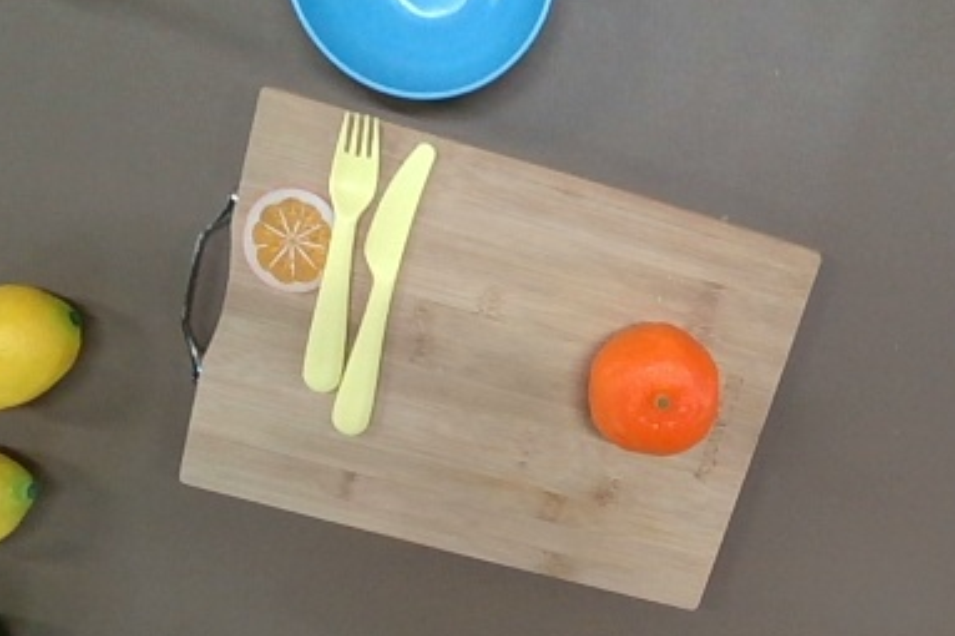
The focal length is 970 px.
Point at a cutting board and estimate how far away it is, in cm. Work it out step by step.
Location: (494, 347)
Opposite edges: (227, 285), (757, 439)
Size in pixels = √((757 − 227)² + (439 − 285)²) = 552 px
Actual size ≈ 32.2 cm
Depth = focal length × actual size / size in pixels = 970 × 32.2 / 552 = 56.6 cm
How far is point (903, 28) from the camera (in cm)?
54.8
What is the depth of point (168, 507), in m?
0.587
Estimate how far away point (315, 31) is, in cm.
48.1
